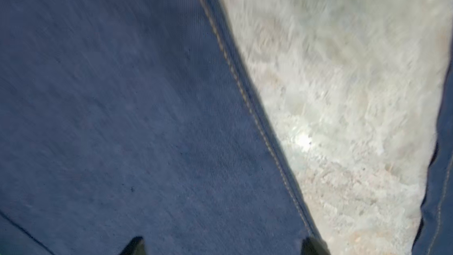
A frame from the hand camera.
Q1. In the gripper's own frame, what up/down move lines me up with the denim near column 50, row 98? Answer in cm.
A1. 2.9 up

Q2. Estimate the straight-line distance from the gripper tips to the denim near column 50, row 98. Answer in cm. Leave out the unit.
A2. 10.0

